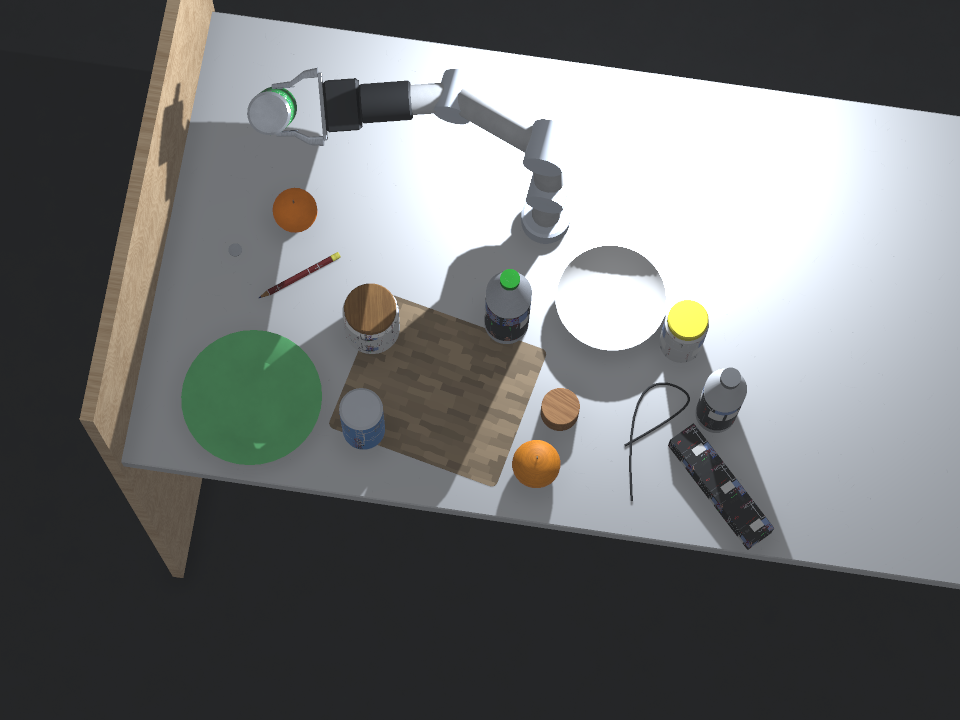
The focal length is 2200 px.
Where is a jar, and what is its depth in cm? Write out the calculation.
Pixel: (684, 331)
Edges: (664, 324), (704, 337)
Size in pixels = √((704 − 664)² + (337 − 324)²) = 42 px
Real size ≈ 6.4 cm
Depth = focal length × real size / size in pixels = 2200 × 6.4 / 42 = 335.2 cm
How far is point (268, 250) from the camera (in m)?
3.515
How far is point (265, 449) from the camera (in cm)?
340.6
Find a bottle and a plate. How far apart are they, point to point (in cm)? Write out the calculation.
Bottle: pixel (721, 400), depth ≈ 329.3 cm
Plate: pixel (251, 397), depth ≈ 343.9 cm
Difference across the image ≈ 71.7 cm
Depth difference = 343.9 − 329.3 = 14.6 cm
Distance = √(difference across the image² + depth difference²) = √(71.7² + 14.6²) = 73.2 cm
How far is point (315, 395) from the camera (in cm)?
343.0
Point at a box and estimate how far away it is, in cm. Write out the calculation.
Pixel: (720, 486)
Edges: (680, 433), (761, 539)
Size in pixels = √((761 − 680)² + (539 − 433)²) = 133 px
Real size ≈ 20.5 cm
Depth = focal length × real size / size in pixels = 2200 × 20.5 / 133 = 339.1 cm
